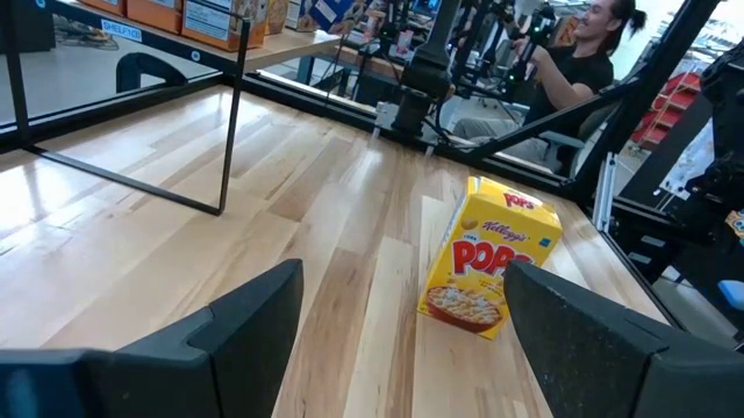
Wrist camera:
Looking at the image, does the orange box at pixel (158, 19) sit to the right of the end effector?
no
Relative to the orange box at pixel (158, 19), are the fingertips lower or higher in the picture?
lower
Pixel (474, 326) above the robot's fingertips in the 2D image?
no
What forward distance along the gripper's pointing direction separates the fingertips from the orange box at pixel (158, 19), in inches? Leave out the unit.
9.4
